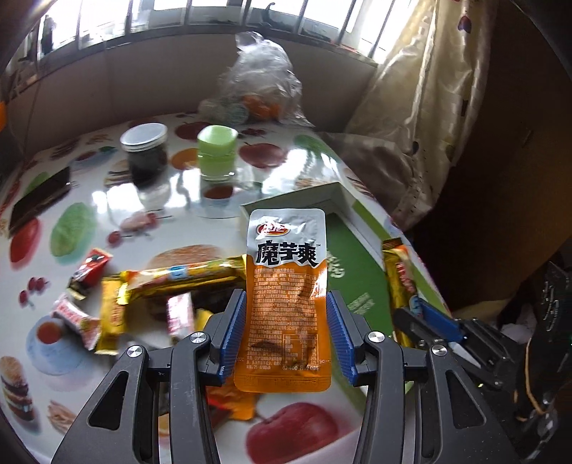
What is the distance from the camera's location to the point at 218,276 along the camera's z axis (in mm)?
189

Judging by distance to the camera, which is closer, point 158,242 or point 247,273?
point 247,273

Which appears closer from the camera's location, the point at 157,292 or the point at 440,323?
the point at 440,323

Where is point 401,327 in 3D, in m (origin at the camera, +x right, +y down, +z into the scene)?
(0.092, 0.070, 0.147)

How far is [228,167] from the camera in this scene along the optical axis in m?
0.277

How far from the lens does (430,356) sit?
2.33 inches

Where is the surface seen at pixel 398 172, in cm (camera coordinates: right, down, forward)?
(33.7, -19.9, 56.5)

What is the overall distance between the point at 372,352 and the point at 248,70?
0.450m

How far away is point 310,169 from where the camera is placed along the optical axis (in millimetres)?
353

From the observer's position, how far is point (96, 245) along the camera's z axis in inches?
7.32

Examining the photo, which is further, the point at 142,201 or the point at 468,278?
the point at 468,278

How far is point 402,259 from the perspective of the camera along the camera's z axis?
6.35 inches

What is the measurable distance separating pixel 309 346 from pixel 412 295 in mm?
100

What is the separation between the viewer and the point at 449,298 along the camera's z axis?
0.724 m

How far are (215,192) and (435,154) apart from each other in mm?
590

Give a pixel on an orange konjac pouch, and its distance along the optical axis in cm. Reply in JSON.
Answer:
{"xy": [286, 303], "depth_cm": 12.1}

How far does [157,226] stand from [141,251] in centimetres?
3.6

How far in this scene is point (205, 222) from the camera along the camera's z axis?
0.794 feet
